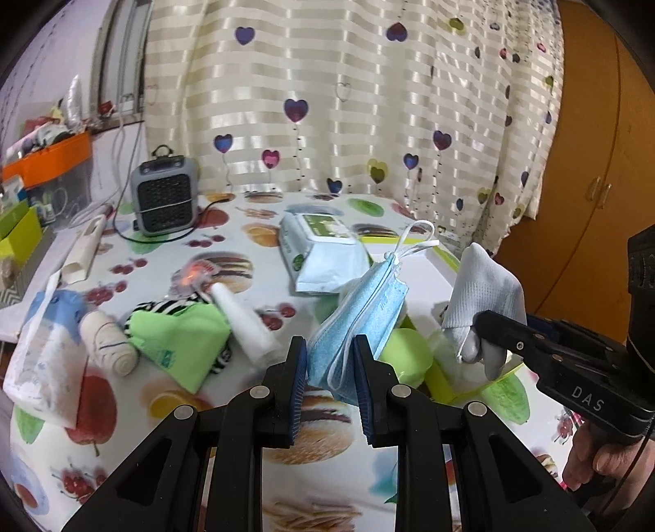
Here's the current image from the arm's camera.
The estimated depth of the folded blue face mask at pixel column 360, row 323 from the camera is 125 mm.
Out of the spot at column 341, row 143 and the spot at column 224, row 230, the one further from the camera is the spot at column 341, row 143.
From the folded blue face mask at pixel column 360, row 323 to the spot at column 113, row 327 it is 236 mm.
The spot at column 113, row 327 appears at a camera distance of 179 mm.
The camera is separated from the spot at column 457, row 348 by 154 mm.
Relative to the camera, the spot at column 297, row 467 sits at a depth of 162 mm.
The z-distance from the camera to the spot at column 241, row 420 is 63 mm.
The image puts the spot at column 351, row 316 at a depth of 125 mm.
